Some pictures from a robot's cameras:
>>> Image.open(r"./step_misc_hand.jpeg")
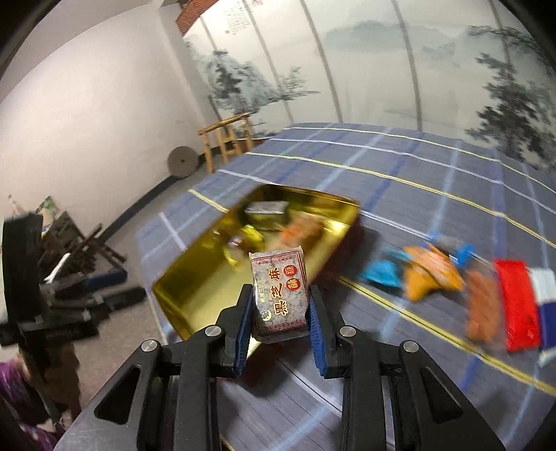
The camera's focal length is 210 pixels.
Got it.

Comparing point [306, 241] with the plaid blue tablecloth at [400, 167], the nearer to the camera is point [306, 241].
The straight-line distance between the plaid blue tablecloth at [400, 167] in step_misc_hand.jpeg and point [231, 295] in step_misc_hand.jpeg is 36.6 cm.
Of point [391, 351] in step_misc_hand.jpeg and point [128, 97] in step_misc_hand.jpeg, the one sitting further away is point [128, 97] in step_misc_hand.jpeg.
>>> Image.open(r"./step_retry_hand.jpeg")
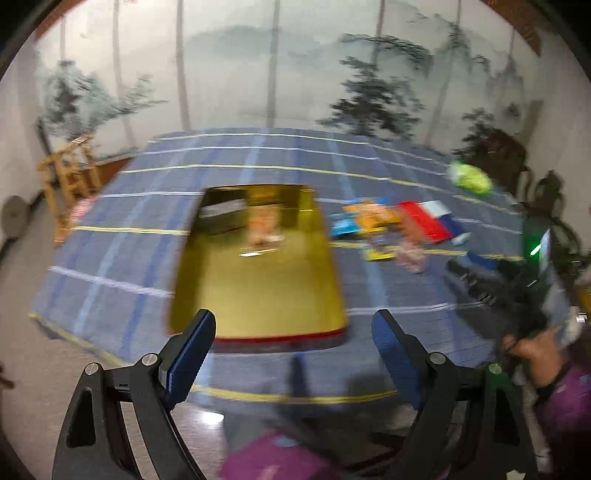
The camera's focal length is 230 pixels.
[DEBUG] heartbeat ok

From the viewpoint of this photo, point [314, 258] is 31.5 cm away.
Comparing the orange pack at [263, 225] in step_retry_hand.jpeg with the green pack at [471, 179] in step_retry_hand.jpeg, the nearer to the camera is the orange pack.
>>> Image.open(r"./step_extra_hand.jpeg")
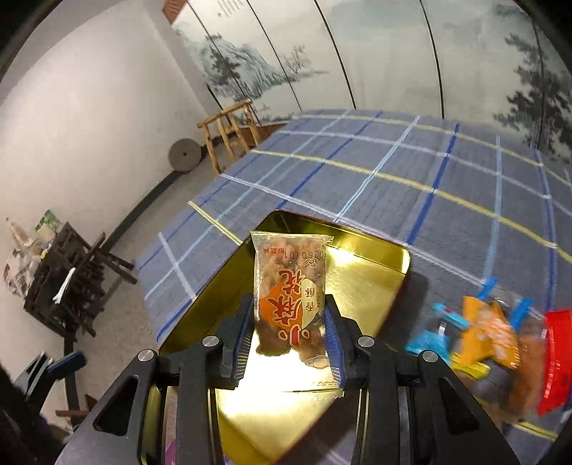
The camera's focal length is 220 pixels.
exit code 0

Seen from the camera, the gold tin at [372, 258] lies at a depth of 22.1 cm.
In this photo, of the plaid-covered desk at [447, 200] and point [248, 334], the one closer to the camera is point [248, 334].
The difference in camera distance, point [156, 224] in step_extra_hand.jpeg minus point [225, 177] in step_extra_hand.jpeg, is 159.2 cm.
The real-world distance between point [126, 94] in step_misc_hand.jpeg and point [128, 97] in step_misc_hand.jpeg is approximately 6.6 cm.
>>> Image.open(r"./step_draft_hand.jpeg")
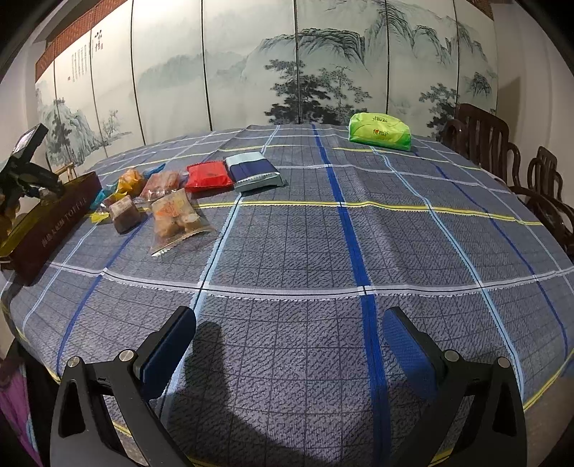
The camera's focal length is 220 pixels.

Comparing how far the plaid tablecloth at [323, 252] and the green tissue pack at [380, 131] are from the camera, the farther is the green tissue pack.
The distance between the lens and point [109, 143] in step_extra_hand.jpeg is 189.7 cm.
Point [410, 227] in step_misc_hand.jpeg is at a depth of 24.3 cm.
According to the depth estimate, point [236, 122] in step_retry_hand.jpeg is 109.1 cm from the camera.
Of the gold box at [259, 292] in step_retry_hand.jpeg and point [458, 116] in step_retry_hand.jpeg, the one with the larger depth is point [458, 116] in step_retry_hand.jpeg.
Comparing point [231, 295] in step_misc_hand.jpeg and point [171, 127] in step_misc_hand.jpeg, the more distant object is point [171, 127] in step_misc_hand.jpeg.
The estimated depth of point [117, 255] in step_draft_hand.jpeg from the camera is 16.4 cm.
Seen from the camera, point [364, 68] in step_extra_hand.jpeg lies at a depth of 77.7 cm.
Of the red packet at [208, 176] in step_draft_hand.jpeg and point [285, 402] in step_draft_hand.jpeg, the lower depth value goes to point [285, 402] in step_draft_hand.jpeg.
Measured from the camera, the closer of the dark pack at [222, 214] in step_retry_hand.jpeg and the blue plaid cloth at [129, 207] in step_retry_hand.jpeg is the dark pack.
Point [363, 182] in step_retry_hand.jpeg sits 46.7 cm from the camera.
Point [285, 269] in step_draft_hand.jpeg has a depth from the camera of 14.9 cm.
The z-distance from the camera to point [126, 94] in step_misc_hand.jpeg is 184.3 cm.
